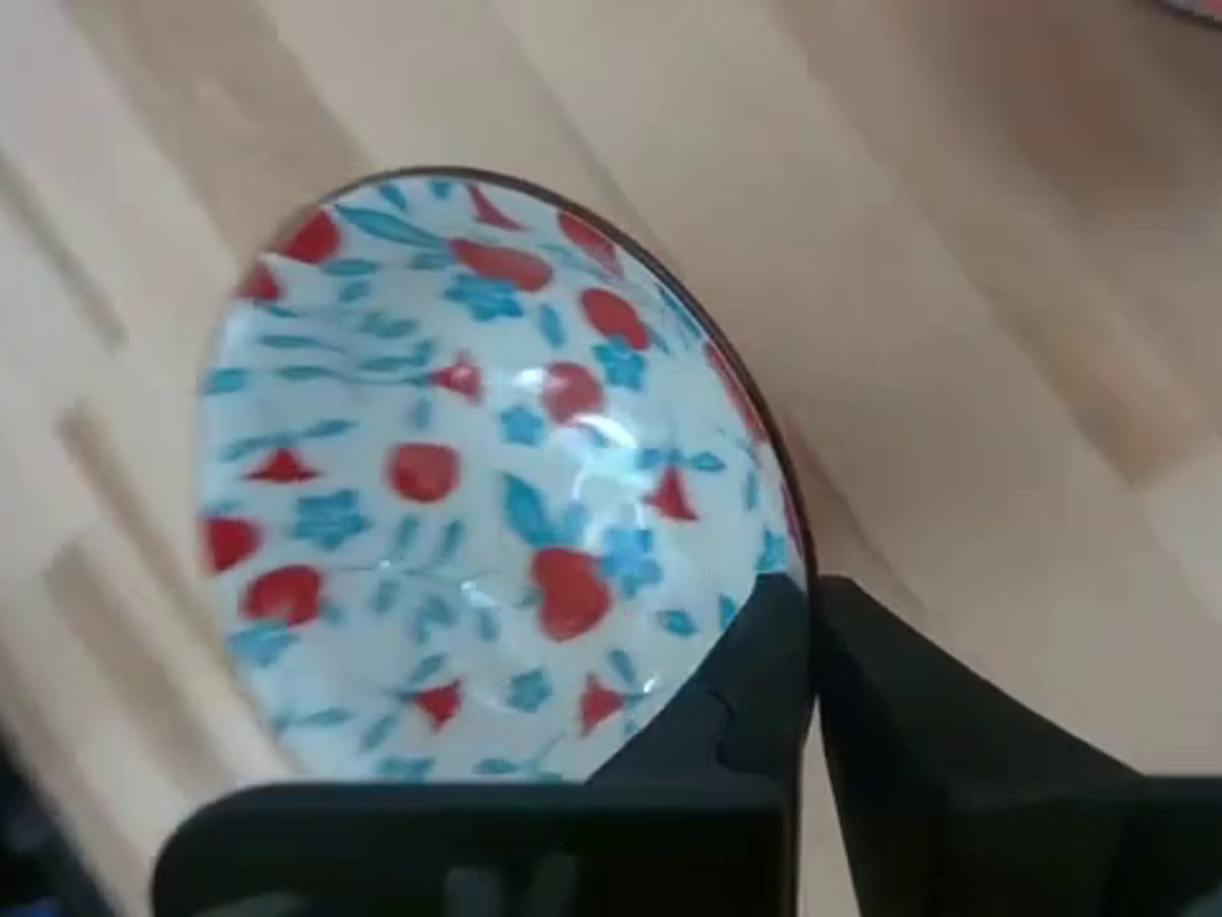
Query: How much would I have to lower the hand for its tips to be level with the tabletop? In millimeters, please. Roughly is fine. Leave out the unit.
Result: 58
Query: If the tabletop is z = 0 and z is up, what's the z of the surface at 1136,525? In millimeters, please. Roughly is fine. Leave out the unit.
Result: 0
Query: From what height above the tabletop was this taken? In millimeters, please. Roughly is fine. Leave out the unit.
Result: 160
